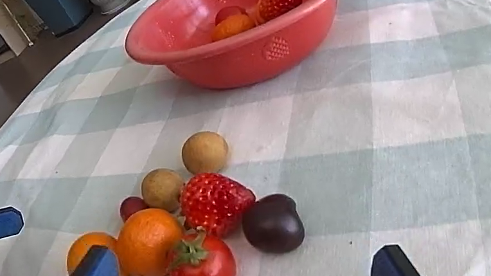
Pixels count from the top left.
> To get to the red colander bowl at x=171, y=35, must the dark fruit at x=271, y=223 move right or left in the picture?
left
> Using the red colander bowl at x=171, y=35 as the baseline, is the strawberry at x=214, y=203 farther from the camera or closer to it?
closer
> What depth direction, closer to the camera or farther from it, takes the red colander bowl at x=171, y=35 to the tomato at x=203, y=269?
closer
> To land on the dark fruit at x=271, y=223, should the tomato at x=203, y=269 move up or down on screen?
up
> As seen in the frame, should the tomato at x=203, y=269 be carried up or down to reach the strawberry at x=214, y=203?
up
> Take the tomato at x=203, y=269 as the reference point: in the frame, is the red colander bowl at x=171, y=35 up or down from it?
up
